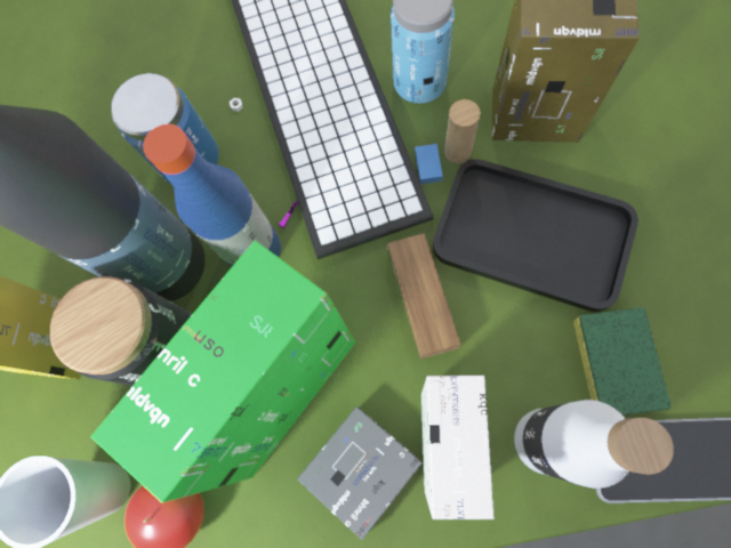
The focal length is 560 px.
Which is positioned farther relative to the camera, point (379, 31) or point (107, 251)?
point (379, 31)

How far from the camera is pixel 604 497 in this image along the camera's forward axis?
1.668ft

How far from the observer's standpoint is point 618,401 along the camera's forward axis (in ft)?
1.685

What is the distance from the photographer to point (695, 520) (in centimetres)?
125.3

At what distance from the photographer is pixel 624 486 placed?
51.0 cm

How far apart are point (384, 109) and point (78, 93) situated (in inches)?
14.71

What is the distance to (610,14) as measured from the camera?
459 millimetres

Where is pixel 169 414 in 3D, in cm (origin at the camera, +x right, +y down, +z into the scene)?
(-12.5, 9.0, 35.8)

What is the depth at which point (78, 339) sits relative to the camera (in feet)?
1.434

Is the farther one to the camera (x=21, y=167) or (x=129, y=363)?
(x=129, y=363)

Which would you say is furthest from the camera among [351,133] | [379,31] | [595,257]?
[379,31]

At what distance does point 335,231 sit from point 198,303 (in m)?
0.164

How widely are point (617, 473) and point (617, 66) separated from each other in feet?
1.105

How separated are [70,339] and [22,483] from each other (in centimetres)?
13.9

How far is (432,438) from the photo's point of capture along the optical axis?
36.7 centimetres

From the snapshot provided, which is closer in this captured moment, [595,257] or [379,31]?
[595,257]

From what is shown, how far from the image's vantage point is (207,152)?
0.604 m

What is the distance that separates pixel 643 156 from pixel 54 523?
673 mm

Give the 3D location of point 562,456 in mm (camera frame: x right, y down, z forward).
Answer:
(136, 126, 389)

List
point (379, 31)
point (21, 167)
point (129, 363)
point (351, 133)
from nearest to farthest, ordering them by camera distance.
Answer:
point (21, 167), point (129, 363), point (351, 133), point (379, 31)

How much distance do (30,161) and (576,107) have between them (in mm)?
471

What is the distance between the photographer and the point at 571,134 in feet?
1.962

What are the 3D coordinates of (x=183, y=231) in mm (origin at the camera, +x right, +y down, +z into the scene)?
(-180, -42, 555)
